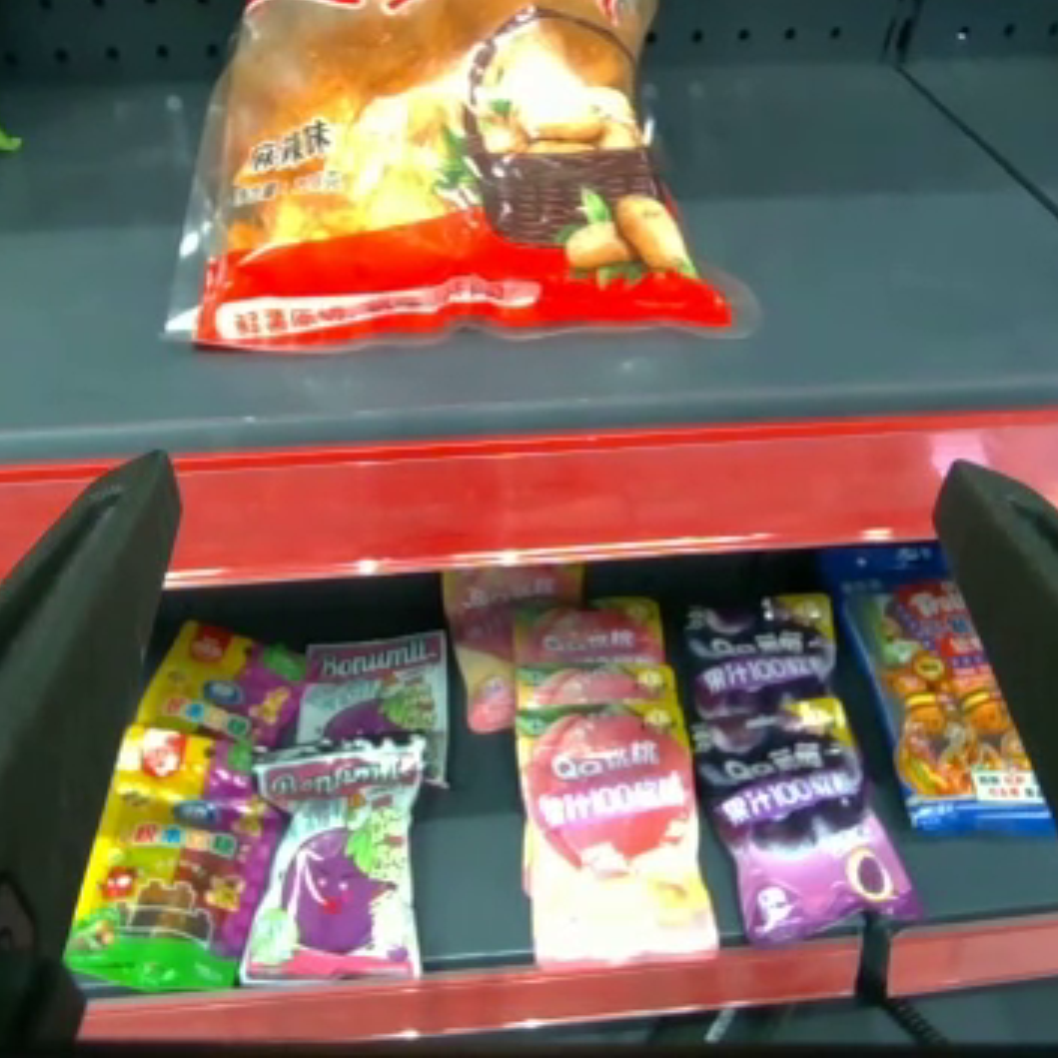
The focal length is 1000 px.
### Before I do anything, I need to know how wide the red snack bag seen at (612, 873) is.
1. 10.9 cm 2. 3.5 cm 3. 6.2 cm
1

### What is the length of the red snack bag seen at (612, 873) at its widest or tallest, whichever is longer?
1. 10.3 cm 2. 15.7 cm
2

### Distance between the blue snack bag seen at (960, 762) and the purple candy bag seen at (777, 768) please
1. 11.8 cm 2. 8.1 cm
1

